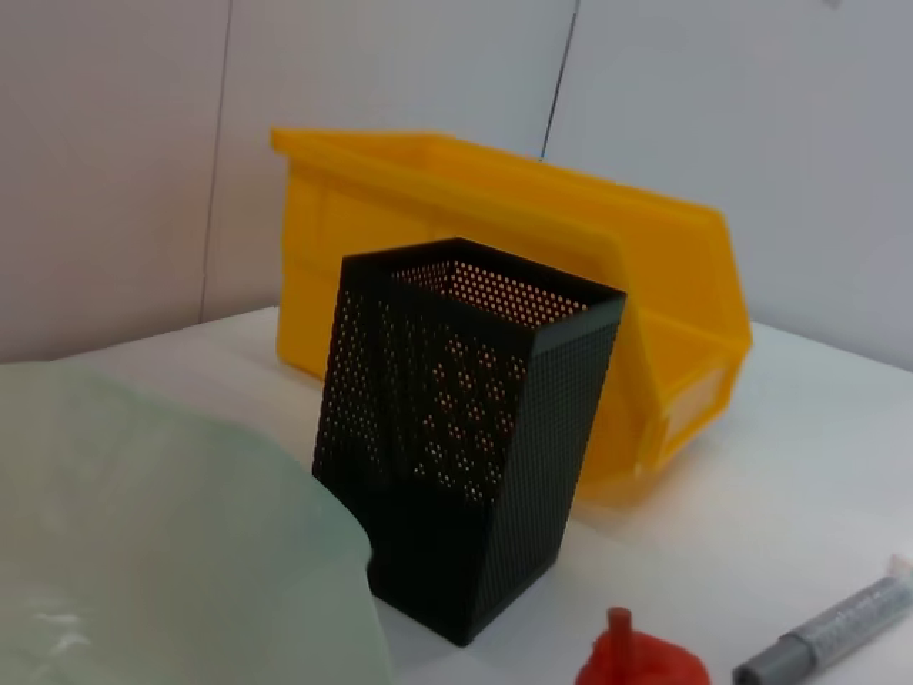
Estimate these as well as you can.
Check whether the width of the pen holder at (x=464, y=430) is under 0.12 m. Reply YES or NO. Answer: YES
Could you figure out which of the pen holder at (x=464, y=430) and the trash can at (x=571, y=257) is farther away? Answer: trash can
